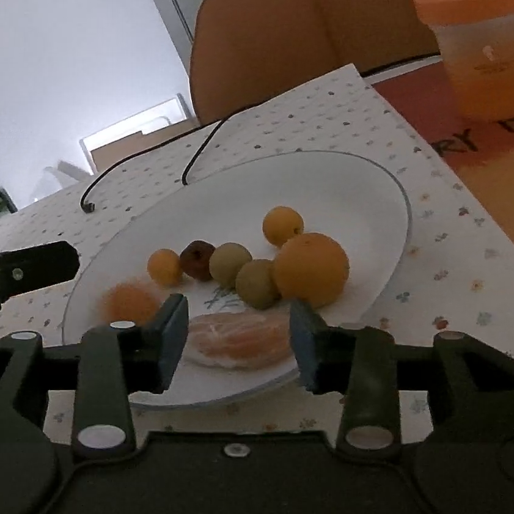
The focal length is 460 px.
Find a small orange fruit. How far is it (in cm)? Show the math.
Pixel: (310, 271)
Edges: (276, 256), (346, 280)
Apparent span = √((346 − 276)² + (280 − 256)²) = 74 px
Actual span ≈ 3.7 cm
Distance from the camera = focal length × actual span / apparent span = 460 × 3.7 / 74 = 23.0 cm
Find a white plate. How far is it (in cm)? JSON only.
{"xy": [347, 197], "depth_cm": 26.7}
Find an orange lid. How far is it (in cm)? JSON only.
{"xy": [462, 0], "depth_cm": 27.3}
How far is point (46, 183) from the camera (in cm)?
166.5
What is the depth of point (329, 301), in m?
0.21
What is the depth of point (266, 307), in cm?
23.6
